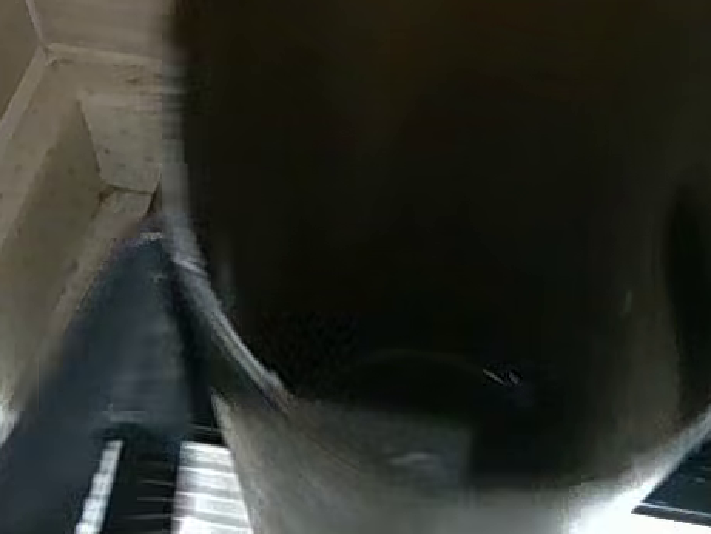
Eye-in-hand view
[request] what depth is the tall dark cup at (451, 105) at
In inches, please.
[reply] 4.6 inches
[request] what depth is the spot at (680, 22) at
In inches, please.
[reply] 3.7 inches
[request] what depth is the spot at (548, 277) at
In inches, please.
[reply] 5.0 inches
